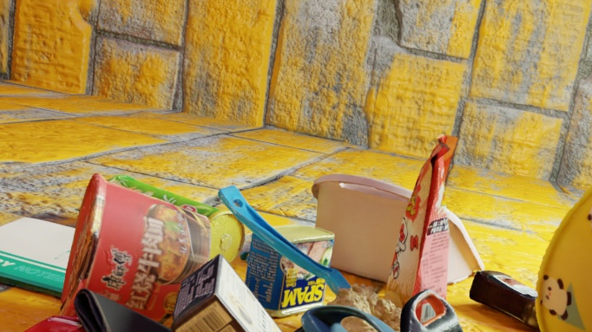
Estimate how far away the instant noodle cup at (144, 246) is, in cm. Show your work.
Edge pixels: (71, 246), (211, 246)
Real size parallel to the image plane ≈ 12.6 cm
Size in the image = 211 - 71 = 140 px
Focal length ≈ 800 px
Depth = focal length * real size / size in the image = 800 * 12.6 / 140 = 72.0 cm
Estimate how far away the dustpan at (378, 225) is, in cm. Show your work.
Edge pixels: (315, 218), (484, 265)
Real size parallel to the image plane ≈ 23.5 cm
Size in the image = sqrt((484 - 315)^2 + (265 - 218)^2) = 175 px
Depth = focal length * real size / size in the image = 800 * 23.5 / 175 = 107.4 cm
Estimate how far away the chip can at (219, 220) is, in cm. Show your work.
Edge pixels: (120, 175), (232, 260)
Real size parallel to the image plane ≈ 17.9 cm
Size in the image = sqrt((232 - 120)^2 + (260 - 175)^2) = 141 px
Depth = focal length * real size / size in the image = 800 * 17.9 / 141 = 101.6 cm
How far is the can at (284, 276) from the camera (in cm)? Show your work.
Edge pixels: (288, 224), (288, 315)
Real size parallel to the image plane ≈ 9.7 cm
Size in the image = 315 - 224 = 91 px
Depth = focal length * real size / size in the image = 800 * 9.7 / 91 = 85.3 cm
